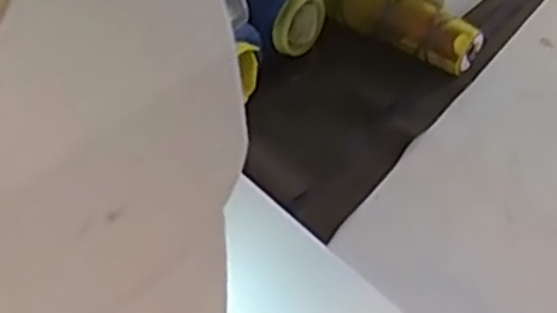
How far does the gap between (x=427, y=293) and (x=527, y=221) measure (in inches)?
2.69

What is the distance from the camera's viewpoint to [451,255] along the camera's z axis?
40.7cm

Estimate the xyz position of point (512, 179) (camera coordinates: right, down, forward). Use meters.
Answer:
(0.129, 0.012, 0.435)

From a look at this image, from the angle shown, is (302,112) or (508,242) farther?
(302,112)

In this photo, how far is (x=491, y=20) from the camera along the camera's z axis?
516 mm

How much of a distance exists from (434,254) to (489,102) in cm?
11.4

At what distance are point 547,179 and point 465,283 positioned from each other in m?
0.087

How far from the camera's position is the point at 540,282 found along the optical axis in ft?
1.290

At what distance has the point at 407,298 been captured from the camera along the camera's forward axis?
398 mm

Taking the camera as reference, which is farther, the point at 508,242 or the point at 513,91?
the point at 513,91

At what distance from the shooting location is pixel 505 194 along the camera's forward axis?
428 millimetres

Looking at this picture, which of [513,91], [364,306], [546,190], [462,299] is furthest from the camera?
[513,91]

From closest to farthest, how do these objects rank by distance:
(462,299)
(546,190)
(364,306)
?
1. (364,306)
2. (462,299)
3. (546,190)

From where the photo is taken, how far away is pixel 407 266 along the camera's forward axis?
408 millimetres

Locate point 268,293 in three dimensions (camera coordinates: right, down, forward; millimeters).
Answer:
(-4, 49, 281)

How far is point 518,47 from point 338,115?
0.130 m

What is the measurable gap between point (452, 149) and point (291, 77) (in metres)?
0.110

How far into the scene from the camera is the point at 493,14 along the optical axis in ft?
1.702

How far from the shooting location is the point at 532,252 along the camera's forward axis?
403 mm

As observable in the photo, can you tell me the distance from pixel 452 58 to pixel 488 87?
0.029 metres

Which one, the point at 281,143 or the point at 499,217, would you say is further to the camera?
the point at 281,143

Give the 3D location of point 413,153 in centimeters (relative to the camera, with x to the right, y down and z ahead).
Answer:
(7.8, -0.2, 45.8)

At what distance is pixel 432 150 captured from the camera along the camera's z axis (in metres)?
0.458
